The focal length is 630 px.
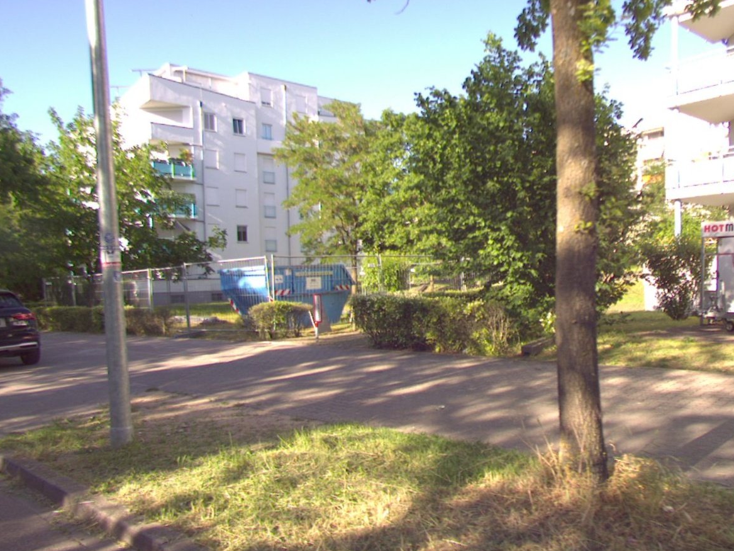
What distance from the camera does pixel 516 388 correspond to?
7.31 m

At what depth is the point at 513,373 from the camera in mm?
8314

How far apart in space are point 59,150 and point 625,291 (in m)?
33.5

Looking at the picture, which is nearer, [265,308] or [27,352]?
[27,352]

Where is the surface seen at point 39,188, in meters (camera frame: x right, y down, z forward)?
(-12.82, -3.34, 27.07)

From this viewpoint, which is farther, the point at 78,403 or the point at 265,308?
the point at 265,308

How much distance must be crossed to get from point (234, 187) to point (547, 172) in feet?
143

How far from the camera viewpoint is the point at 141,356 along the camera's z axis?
556 inches

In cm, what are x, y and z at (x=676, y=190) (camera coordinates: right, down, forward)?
(940, -253, 1810)

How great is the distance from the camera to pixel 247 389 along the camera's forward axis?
892 cm

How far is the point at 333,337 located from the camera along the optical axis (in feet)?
50.9

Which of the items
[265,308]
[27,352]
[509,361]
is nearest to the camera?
[509,361]

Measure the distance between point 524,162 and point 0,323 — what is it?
10357mm

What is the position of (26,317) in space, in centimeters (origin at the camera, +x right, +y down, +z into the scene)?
(-663, 81, 1340)

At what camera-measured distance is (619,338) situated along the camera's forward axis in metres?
10.4

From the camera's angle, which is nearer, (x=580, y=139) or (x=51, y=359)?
(x=580, y=139)

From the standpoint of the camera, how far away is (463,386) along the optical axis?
7652 millimetres

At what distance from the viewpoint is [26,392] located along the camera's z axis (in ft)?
34.3

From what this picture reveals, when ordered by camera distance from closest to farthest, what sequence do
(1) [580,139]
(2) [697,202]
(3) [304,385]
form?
(1) [580,139]
(3) [304,385]
(2) [697,202]

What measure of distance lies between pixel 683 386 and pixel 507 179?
4703 millimetres

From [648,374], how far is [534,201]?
450 centimetres

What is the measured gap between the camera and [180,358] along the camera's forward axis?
13.1m

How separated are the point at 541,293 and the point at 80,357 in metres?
10.4
